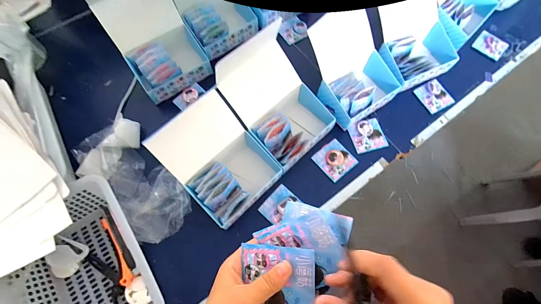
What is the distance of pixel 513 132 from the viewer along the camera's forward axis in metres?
1.56

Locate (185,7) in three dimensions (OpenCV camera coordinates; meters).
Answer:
(-0.195, -0.332, 0.613)

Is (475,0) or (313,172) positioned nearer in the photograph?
(313,172)

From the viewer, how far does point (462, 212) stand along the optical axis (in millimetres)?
1270

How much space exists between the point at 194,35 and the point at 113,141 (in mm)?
290

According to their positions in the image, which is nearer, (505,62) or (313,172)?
(313,172)

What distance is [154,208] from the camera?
18.87 inches

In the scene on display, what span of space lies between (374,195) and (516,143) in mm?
940

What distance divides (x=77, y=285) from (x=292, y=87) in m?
0.52

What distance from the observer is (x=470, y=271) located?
122.6cm

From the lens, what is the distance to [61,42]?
26.15 inches

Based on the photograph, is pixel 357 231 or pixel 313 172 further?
pixel 357 231

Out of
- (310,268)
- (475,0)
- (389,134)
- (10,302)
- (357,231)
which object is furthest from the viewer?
(357,231)

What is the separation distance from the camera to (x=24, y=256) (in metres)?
0.36

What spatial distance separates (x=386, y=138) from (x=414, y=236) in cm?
94.1

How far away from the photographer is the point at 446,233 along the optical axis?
1285mm

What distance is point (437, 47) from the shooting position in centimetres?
61.8

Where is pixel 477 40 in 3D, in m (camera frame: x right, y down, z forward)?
(0.522, -0.280, 0.672)

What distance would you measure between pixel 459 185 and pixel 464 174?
5.8cm

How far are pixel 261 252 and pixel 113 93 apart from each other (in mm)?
560

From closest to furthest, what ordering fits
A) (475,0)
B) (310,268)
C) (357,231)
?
(310,268) < (475,0) < (357,231)

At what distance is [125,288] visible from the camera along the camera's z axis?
431 millimetres

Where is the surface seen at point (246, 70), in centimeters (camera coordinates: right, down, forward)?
(-4.2, -14.5, 47.3)
